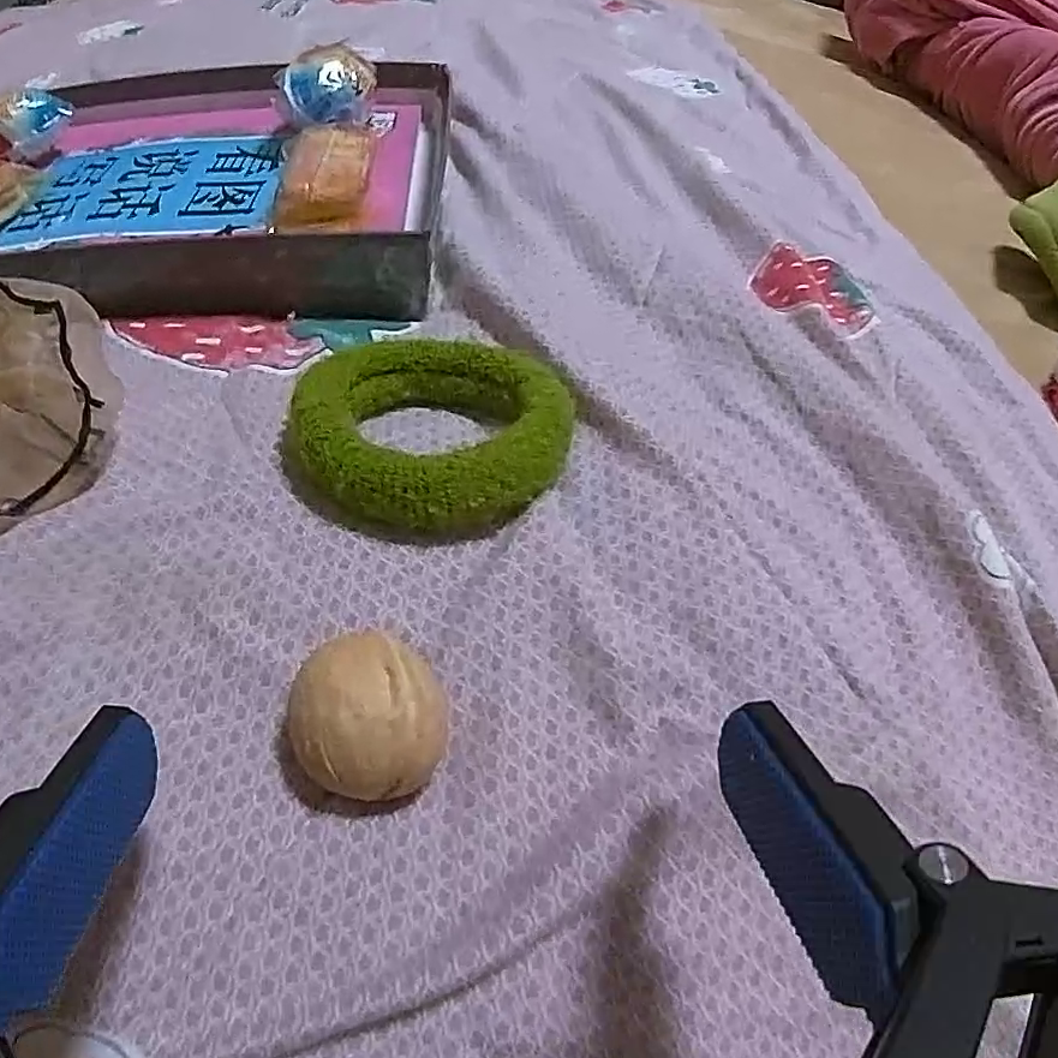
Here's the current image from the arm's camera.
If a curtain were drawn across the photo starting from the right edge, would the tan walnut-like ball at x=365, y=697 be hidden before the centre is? No
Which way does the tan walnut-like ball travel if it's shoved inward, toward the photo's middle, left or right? Right
